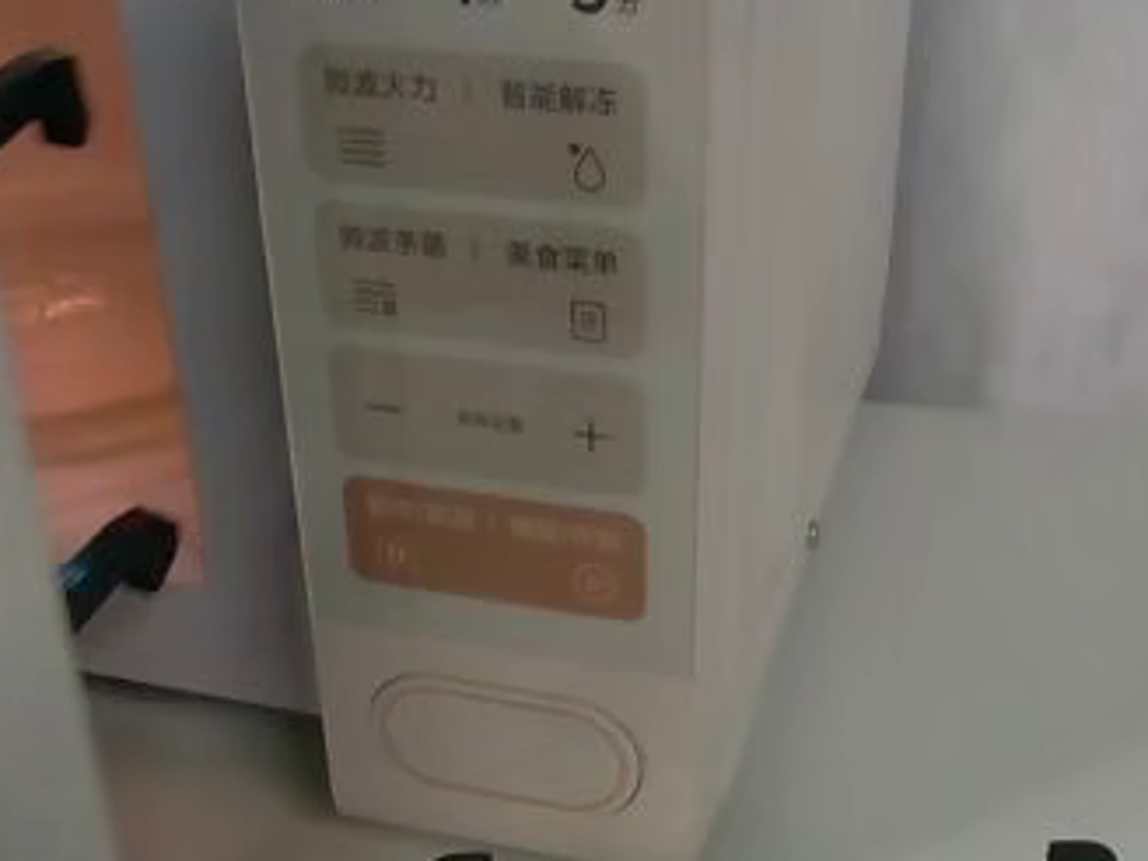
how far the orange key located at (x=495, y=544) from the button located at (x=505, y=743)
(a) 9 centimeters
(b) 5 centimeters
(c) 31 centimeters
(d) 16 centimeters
(b) 5 centimeters
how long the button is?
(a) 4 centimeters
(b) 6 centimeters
(b) 6 centimeters
